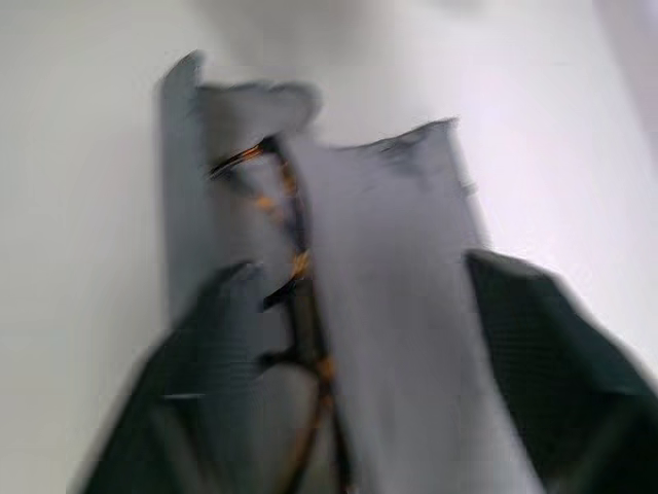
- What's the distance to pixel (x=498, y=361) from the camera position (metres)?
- about 0.086 meters
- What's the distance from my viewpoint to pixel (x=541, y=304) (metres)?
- about 0.069 meters
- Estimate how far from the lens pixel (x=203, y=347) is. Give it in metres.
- about 0.066 meters
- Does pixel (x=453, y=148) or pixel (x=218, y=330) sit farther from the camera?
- pixel (x=453, y=148)
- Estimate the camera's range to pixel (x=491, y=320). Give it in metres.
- about 0.089 meters
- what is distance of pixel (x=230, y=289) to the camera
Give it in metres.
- about 0.078 meters
